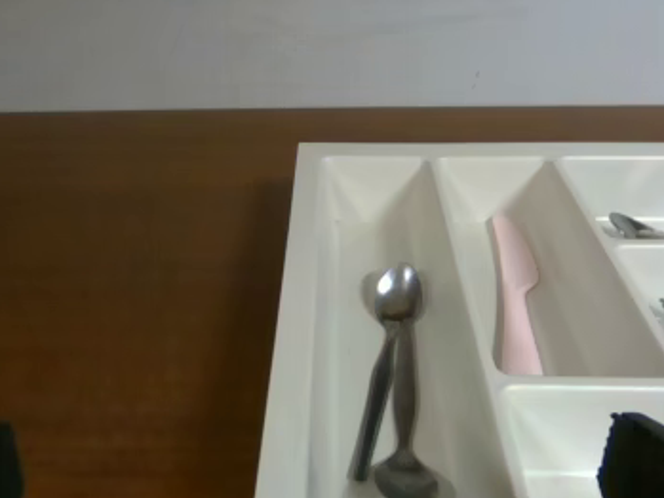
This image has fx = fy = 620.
Would you say the spoon handle near (383,369) is less than 10 cm from the gripper's fingertips? (yes/no)
No
Determine how far the end effector tips are from the pink knife. Measure in centimeters. Tell me briefly.
Looks like 32.1 cm.
